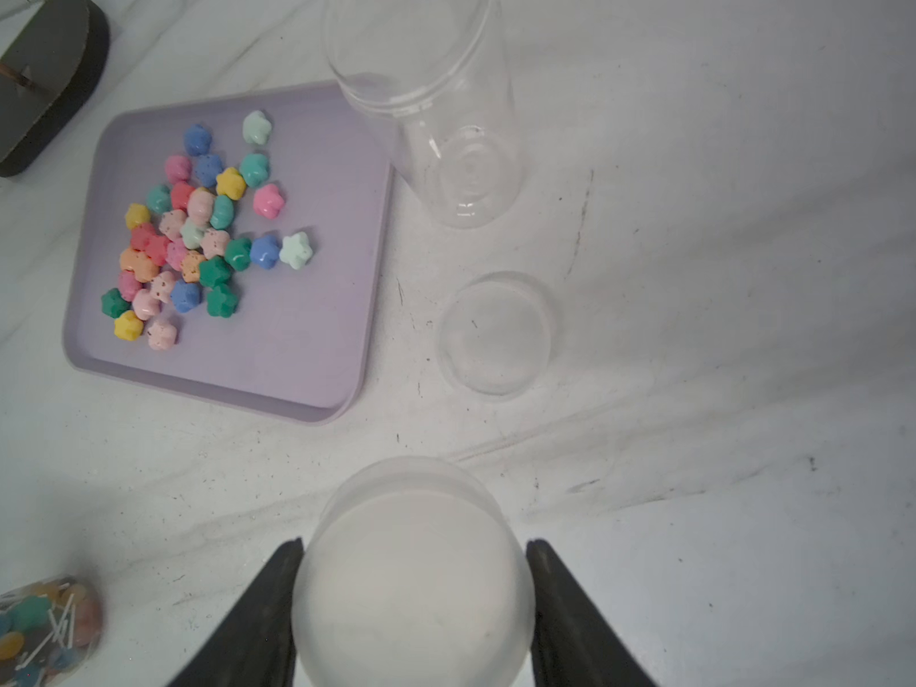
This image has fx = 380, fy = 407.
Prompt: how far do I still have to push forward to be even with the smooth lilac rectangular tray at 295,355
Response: 17.6 centimeters

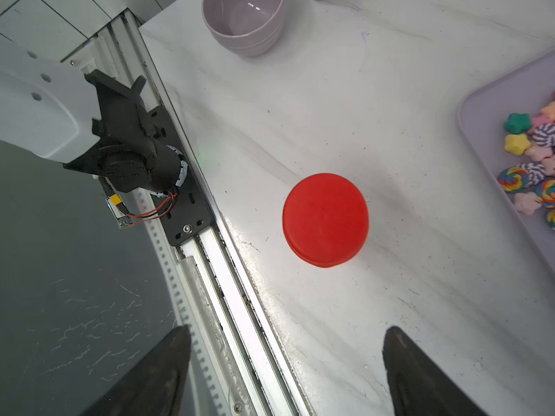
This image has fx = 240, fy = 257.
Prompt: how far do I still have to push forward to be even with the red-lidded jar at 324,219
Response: 9.3 centimeters

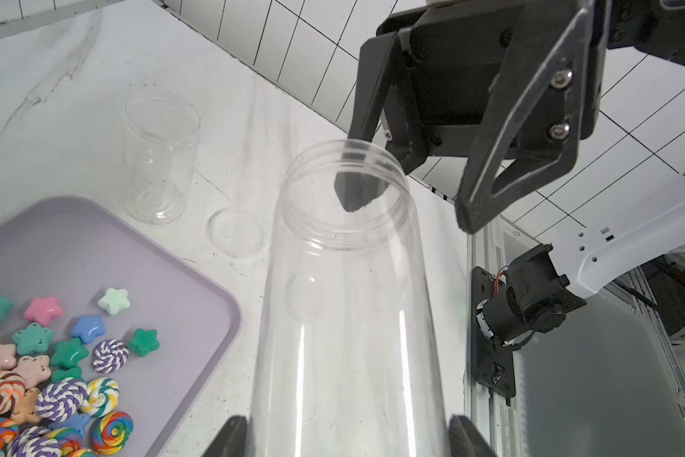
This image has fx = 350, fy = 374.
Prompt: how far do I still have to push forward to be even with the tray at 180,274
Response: 24.3 centimeters

